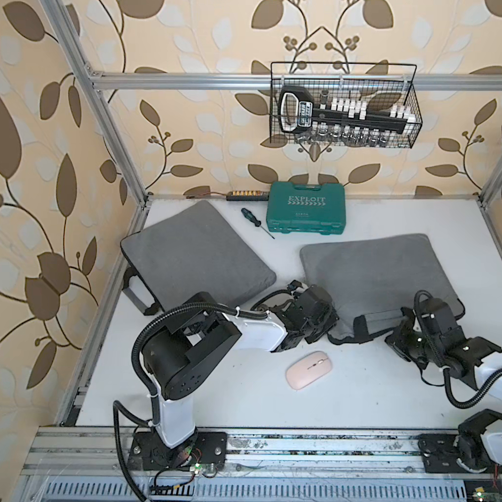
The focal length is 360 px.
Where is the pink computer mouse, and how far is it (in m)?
(308, 367), 0.852 m
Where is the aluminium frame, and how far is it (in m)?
(56, 464), 0.742 m
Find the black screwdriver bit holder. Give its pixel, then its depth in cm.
(233, 194), 122.4 cm
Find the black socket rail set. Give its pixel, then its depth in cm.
(296, 108), 86.0 cm
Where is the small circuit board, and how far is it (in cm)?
(479, 492), 71.0 cm
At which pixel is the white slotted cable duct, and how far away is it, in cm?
(199, 491), 71.4 cm
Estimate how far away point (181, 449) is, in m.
0.65
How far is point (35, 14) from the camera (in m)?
0.78
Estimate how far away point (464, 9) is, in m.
0.82
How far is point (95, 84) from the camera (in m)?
0.94
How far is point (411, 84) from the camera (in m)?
0.92
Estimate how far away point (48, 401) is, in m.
0.82
